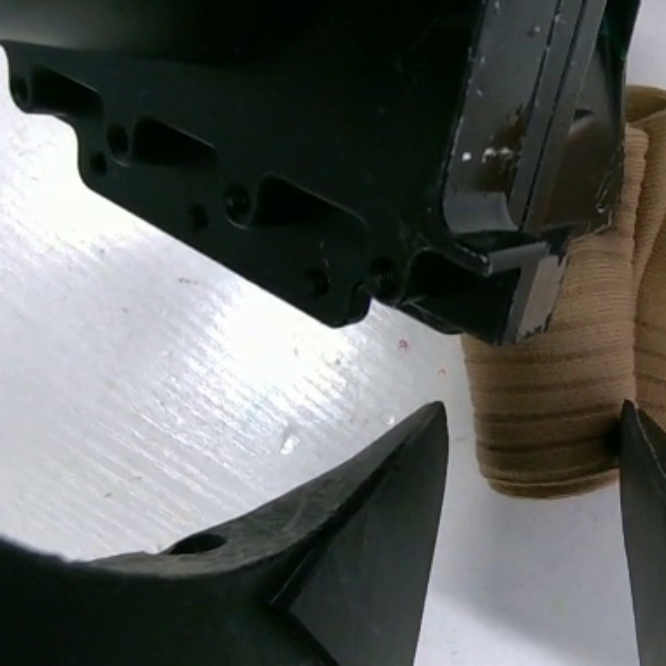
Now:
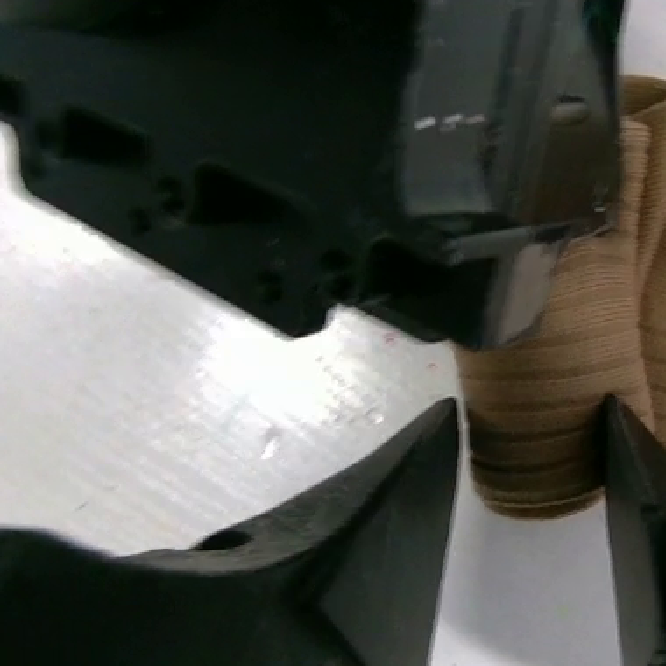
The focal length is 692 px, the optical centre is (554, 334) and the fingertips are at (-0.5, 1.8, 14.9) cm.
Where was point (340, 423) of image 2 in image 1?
[355, 423]
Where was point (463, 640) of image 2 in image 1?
[465, 620]
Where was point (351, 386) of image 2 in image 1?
[365, 389]
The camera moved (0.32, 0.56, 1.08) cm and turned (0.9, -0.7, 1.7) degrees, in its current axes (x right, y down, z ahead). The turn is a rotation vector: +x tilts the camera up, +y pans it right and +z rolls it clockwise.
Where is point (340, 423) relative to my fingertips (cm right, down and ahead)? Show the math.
Same point in image 1: (355, 423)
Lens distortion: small
Corrected for the turn = (355, 423) rotated by (-0.9, 0.7, -1.7) degrees = (367, 439)
Parallax in x = 367 - 340 = 27 px
Pixels from centre = 367 - 554 = -187 px
Depth = (focal length * move right - pixels from centre * move ahead) / parallax = (692 * 0.32 - (-187) * 1.08) / 27 = (221.44 - (-201.96)) / 27 = 423.4 / 27 = 15.7 cm
Right of the camera = (x - centre x) * depth / focal length = (340 - 554) * 15.7 / 692 = -4.9 cm
Down from the camera = (y - centre y) * depth / focal length = (423 - 334) * 15.7 / 692 = 2.0 cm
Offset = (right, down, depth) - fingertips = (-4.9, 2.0, 15.7) - (-0.5, 1.8, 14.9) = (-4.4, 0.2, 0.8) cm
Between the fingers? maybe
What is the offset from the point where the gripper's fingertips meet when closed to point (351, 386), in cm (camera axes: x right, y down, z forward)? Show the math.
Same point in image 1: (365, 389)
Lens distortion: small
Corrected for the turn = (365, 389) rotated by (-0.9, 0.7, -1.7) degrees = (376, 405)
Parallax in x = 376 - 351 = 25 px
Pixels from centre = 376 - 554 = -178 px
Depth = (focal length * move right - pixels from centre * move ahead) / parallax = (692 * 0.32 - (-178) * 1.08) / 25 = (221.44 - (-192.24)) / 25 = 413.68 / 25 = 16.5 cm
Right of the camera = (x - centre x) * depth / focal length = (351 - 554) * 16.5 / 692 = -4.8 cm
Down from the camera = (y - centre y) * depth / focal length = (386 - 334) * 16.5 / 692 = 1.2 cm
Offset = (right, down, depth) - fingertips = (-4.8, 1.2, 16.5) - (-0.5, 1.8, 14.9) = (-4.3, -0.6, 1.6) cm
Between the fingers? maybe
